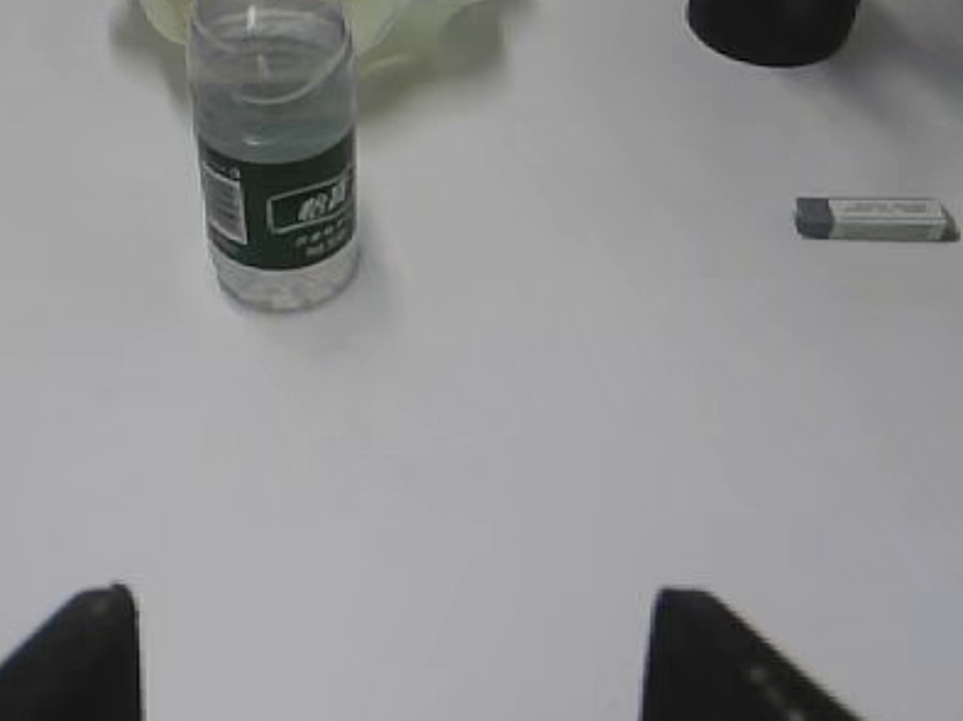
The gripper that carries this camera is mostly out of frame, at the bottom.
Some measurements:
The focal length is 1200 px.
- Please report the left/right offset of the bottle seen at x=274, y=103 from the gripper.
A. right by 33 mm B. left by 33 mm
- B
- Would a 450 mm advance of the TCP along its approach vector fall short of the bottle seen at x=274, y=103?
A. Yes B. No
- B
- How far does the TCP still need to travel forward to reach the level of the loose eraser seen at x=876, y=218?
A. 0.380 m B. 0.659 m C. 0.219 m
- A
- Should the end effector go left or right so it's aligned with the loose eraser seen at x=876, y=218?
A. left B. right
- B
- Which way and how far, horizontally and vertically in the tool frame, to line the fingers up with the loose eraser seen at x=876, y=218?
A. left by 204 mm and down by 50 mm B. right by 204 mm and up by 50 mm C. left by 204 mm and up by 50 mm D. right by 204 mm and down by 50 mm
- D
